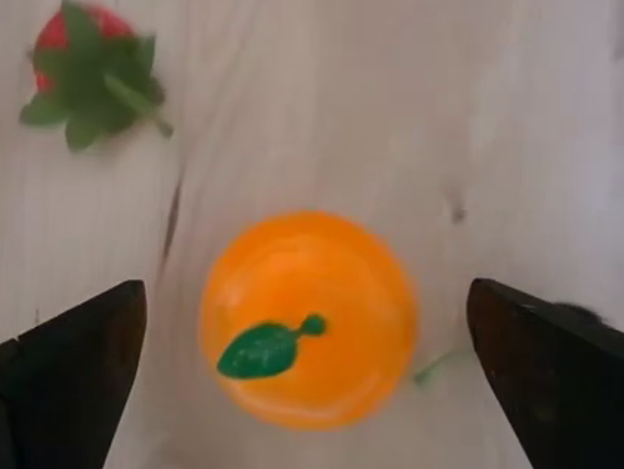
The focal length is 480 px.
<question>To slide the small strawberry at (101, 95) away from the orange toy fruit at (308, 304), which way do I push it, left or right, from the camera's view?</question>
<answer>Left</answer>
<question>If the orange toy fruit at (308, 304) and the small strawberry at (101, 95) got mixed up and traded places, where would the orange toy fruit at (308, 304) sit relative to the small strawberry at (101, 95) afterward, left or right?</question>
<answer>Left</answer>
